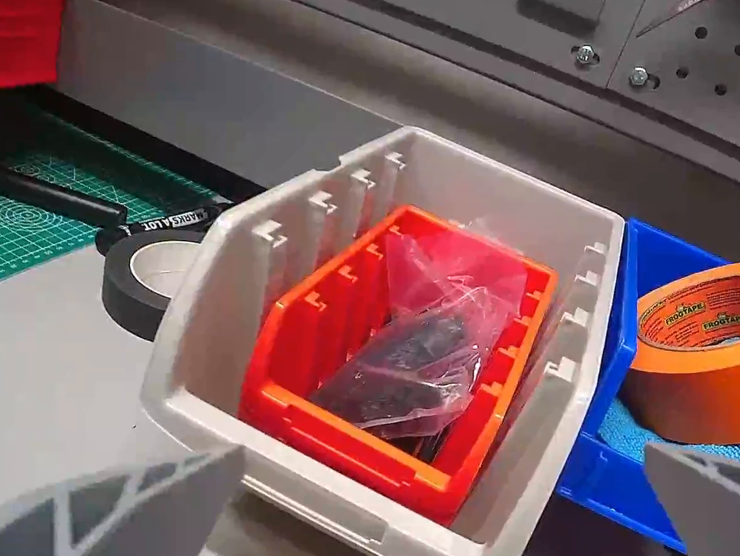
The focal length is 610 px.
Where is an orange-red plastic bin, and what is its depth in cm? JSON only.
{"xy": [336, 307], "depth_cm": 28.5}
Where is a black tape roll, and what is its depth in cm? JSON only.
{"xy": [141, 281], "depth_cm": 38.1}
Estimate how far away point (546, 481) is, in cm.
19.8
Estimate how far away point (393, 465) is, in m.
0.243
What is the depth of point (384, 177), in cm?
34.2
